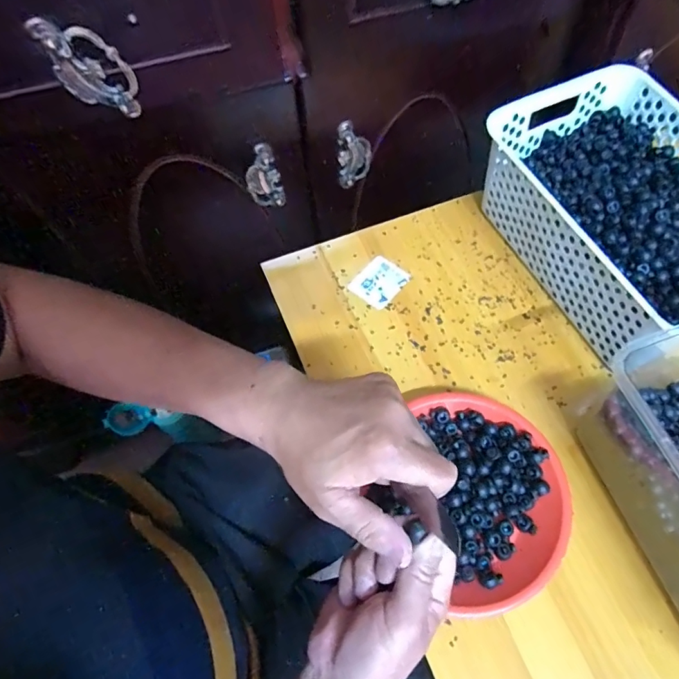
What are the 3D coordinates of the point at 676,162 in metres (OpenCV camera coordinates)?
(0.368, -0.189, 0.494)

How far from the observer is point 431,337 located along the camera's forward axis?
502 millimetres

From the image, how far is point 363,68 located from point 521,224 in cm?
23.3

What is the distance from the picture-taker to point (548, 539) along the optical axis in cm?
36.7

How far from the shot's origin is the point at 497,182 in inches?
20.38

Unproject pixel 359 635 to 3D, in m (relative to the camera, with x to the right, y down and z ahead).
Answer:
(0.013, 0.180, 0.256)

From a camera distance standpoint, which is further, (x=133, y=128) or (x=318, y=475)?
(x=133, y=128)

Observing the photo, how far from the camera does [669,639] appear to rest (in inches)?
13.29

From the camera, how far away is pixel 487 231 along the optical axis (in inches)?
22.22

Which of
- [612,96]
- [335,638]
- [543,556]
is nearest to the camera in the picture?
[335,638]

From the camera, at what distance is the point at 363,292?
21.05 inches

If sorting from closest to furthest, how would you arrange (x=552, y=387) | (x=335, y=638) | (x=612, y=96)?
(x=335, y=638), (x=552, y=387), (x=612, y=96)

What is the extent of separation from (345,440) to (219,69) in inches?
14.84

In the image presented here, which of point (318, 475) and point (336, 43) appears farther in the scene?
point (336, 43)

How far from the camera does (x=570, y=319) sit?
49.9 centimetres

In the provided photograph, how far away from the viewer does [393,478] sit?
264 millimetres

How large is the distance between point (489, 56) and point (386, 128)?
0.13 meters

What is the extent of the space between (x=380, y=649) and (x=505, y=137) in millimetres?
508

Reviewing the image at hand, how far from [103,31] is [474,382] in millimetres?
435

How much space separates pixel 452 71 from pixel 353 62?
120 millimetres

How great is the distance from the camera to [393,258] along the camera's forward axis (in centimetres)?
55.7

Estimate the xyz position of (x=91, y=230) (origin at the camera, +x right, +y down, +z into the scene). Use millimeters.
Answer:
(-270, -114, 552)

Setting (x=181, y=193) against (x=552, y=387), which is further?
(x=181, y=193)
